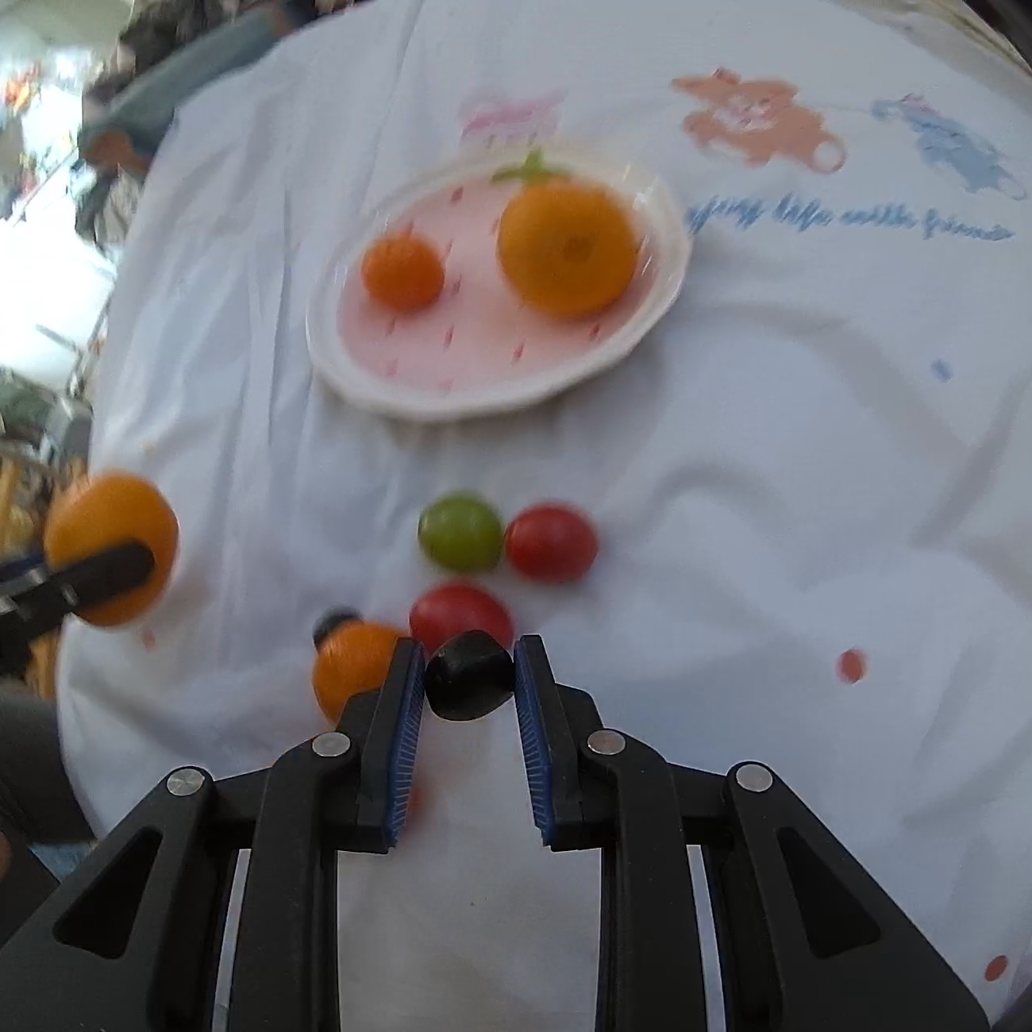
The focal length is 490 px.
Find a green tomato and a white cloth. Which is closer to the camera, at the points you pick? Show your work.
Green tomato: pixel (459, 528), depth ≈ 18.2 cm
White cloth: pixel (865, 435), depth ≈ 13.7 cm
Depths: 13.7 < 18.2
Closer: white cloth
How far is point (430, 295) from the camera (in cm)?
23.7
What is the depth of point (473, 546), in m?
0.181
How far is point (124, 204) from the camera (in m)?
0.530
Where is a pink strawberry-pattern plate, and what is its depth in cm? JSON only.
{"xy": [477, 352], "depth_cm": 22.6}
